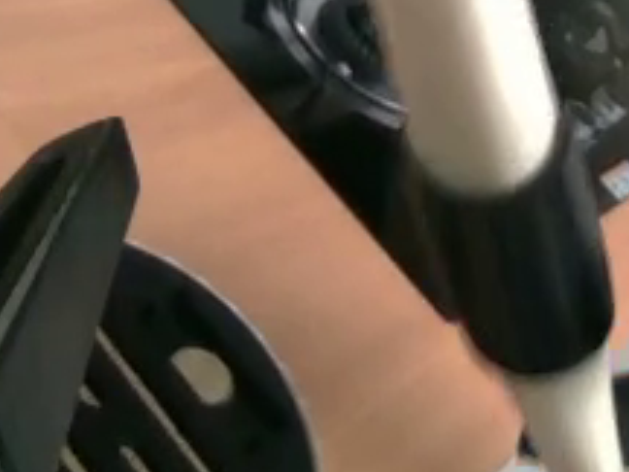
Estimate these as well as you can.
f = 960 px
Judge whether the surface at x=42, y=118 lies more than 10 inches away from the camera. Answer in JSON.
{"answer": true}
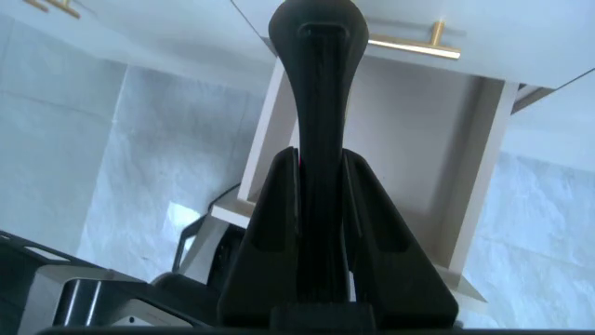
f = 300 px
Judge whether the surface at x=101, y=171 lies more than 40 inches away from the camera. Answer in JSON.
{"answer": true}
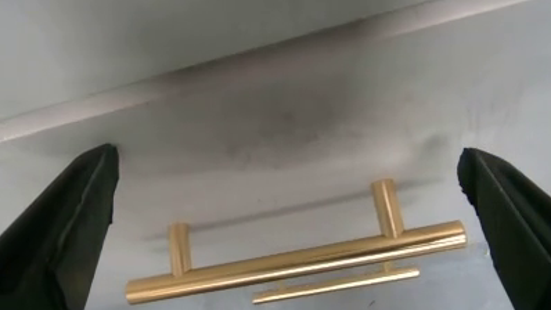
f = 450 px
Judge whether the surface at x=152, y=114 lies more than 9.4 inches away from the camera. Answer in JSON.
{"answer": false}
